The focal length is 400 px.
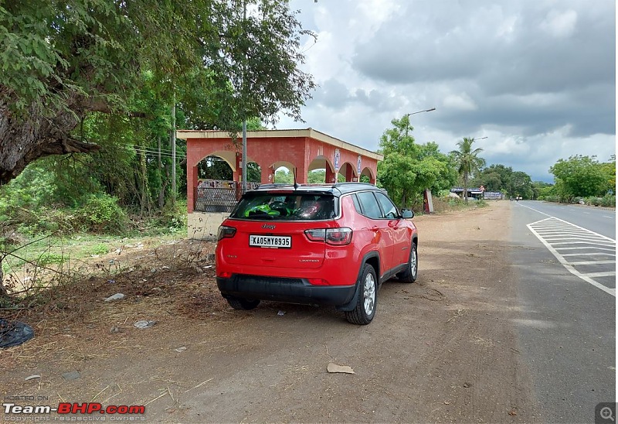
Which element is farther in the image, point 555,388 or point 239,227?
point 239,227

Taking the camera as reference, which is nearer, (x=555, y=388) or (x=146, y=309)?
(x=555, y=388)

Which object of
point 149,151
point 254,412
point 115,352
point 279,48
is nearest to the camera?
point 254,412

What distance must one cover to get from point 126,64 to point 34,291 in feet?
12.3

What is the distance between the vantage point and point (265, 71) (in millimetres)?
7965

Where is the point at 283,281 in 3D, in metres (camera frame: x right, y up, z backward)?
(-0.28, -0.75, -4.29)

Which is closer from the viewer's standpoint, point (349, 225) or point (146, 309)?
point (349, 225)

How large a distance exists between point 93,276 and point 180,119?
16603 mm

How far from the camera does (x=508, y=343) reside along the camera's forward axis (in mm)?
4141

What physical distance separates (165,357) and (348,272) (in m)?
1.99

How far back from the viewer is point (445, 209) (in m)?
38.2

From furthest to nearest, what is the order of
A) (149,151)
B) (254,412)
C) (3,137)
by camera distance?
(149,151) > (3,137) > (254,412)

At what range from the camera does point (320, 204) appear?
14.8ft

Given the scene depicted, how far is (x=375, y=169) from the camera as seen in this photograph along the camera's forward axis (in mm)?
23359

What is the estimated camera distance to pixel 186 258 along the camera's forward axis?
30.5 feet

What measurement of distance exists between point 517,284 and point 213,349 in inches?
216

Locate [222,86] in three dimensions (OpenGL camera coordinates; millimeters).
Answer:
(-1740, 2513, -7934)

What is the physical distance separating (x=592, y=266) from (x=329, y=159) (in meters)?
10.1

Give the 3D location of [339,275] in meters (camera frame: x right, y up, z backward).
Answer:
(0.32, -0.67, -4.22)

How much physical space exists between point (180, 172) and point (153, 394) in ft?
84.3

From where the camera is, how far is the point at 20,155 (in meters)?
4.98

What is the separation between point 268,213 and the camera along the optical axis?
459 centimetres

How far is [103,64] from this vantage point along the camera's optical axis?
3.93 meters
